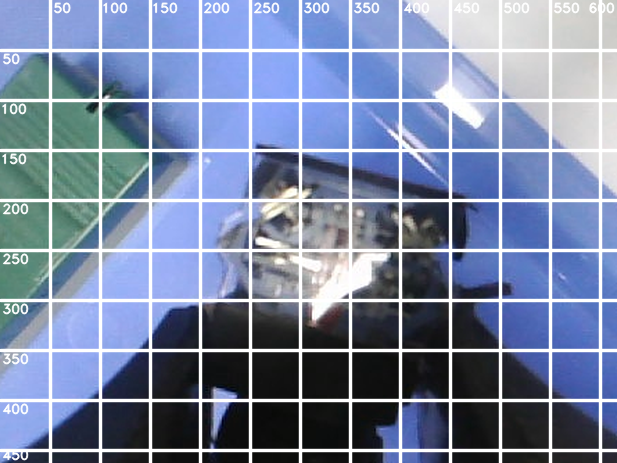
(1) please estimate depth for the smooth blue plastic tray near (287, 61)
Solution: roughly 19.8 centimeters
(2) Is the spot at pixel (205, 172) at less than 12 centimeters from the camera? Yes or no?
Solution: no
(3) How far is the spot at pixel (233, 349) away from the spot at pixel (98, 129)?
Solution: roughly 9.0 centimeters
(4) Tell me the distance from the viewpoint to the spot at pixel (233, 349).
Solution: roughly 11.4 centimeters
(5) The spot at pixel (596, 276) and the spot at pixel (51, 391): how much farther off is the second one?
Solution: roughly 4.4 centimeters
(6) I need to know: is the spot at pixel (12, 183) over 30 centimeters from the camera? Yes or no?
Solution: no
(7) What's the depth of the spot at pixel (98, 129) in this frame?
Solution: roughly 17.8 centimeters
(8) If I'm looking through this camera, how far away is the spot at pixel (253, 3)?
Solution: roughly 19.8 centimeters
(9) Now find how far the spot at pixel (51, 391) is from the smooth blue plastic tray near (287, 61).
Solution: roughly 12.7 centimeters
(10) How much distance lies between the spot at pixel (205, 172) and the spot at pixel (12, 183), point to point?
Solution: roughly 5.3 centimeters
